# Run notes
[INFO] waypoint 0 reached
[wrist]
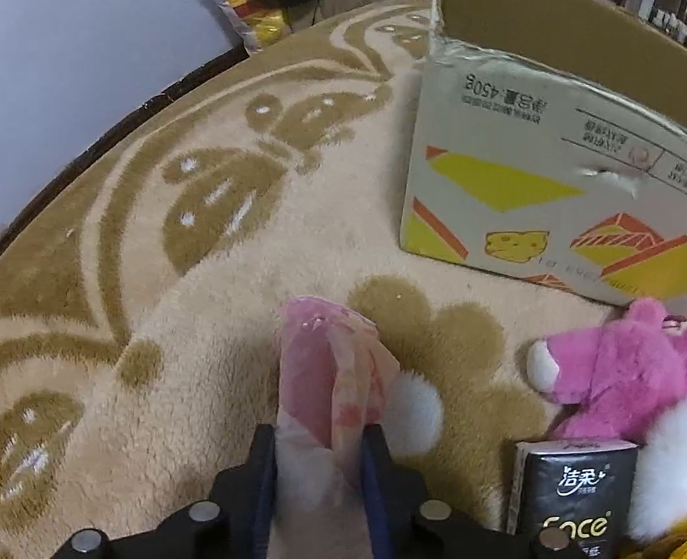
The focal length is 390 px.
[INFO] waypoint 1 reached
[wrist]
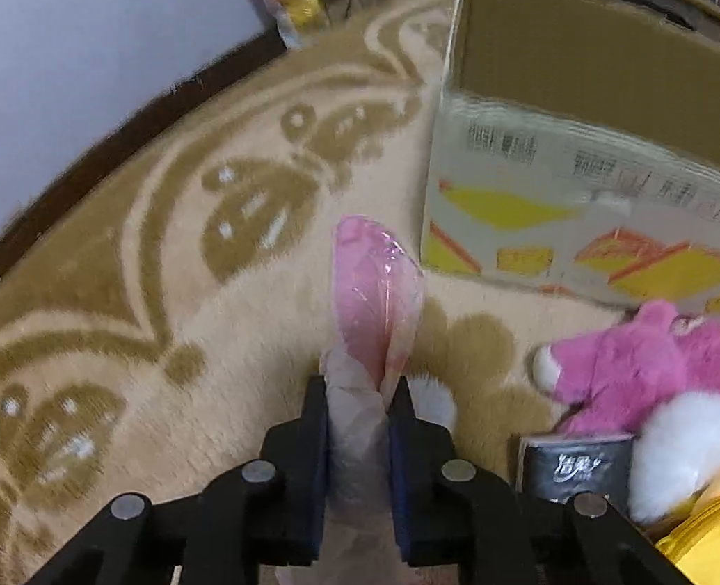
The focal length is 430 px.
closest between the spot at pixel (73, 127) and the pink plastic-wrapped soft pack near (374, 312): pink plastic-wrapped soft pack near (374, 312)
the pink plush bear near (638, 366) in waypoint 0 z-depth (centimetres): 11.7
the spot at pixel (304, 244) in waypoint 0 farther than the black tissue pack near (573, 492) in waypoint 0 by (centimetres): 9.1
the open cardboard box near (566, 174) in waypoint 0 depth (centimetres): 12.0
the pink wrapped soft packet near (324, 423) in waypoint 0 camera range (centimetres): 10.4
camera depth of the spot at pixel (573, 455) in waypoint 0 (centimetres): 10.6
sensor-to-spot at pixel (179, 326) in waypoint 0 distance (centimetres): 16.9
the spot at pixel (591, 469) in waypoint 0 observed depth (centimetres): 10.3
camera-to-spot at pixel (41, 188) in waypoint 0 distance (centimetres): 78.8
